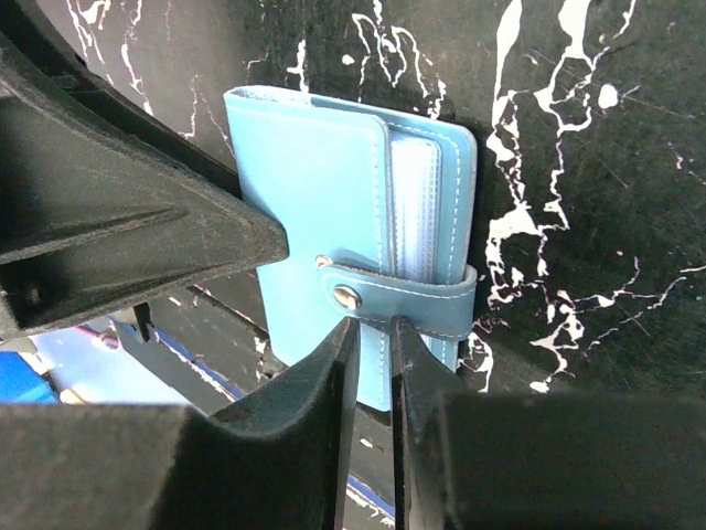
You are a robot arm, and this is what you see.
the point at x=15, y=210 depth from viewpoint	137 mm
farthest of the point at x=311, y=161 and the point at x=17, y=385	The point at x=17, y=385
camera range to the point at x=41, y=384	704 mm
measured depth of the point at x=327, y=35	139 mm
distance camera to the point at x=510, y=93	112 mm
